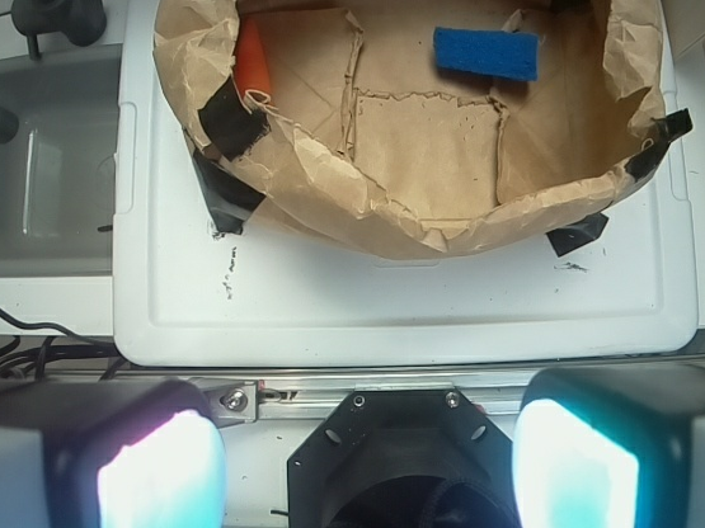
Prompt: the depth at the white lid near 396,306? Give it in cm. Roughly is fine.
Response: 29 centimeters

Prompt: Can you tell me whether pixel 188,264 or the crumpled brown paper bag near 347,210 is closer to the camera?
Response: the crumpled brown paper bag near 347,210

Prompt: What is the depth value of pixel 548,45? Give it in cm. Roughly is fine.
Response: 29 centimeters

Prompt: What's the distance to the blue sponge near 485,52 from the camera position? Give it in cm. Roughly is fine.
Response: 27 centimeters

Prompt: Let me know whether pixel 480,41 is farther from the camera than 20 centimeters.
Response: yes

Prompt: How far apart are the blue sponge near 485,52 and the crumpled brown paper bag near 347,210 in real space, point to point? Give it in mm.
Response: 178 millimeters

